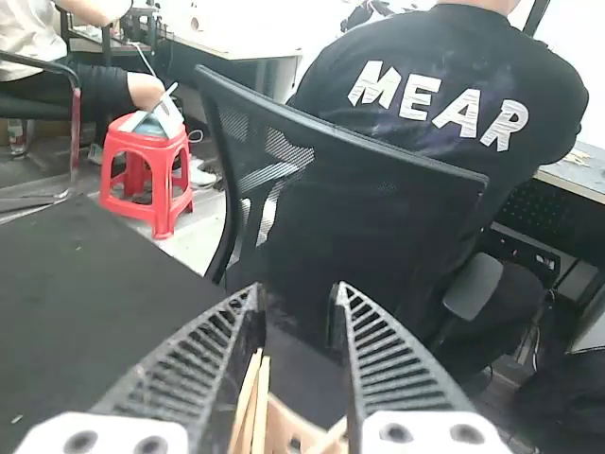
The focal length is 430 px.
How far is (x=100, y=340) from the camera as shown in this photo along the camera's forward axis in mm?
451

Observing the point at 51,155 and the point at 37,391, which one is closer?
the point at 37,391

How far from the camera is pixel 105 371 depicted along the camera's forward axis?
42.3 cm

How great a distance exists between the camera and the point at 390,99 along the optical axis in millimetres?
594

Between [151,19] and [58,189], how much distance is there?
0.70m

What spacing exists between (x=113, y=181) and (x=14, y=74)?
1.393 feet

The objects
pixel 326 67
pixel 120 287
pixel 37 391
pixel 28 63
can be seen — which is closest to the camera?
pixel 37 391

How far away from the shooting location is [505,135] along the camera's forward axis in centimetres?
56.1

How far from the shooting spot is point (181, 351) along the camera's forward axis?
0.10m

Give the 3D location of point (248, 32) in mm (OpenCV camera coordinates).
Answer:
(-191, -733, 1679)

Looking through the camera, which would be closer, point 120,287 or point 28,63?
point 120,287

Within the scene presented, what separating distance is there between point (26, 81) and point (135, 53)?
37.2 cm

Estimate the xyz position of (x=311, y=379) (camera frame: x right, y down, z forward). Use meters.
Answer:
(0.015, 0.170, 0.460)

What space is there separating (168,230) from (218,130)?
0.86 meters

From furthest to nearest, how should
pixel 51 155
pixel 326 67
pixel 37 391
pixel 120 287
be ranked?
pixel 51 155
pixel 326 67
pixel 120 287
pixel 37 391

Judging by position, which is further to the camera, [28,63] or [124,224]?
[28,63]

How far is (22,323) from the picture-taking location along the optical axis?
0.46m

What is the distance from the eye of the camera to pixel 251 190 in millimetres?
685

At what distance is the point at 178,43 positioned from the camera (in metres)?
1.59

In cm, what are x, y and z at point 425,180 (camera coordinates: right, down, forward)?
(15.9, -5.0, 53.0)

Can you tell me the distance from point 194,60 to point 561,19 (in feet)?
3.98

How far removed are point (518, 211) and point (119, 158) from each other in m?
1.33

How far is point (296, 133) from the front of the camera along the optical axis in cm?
57.3
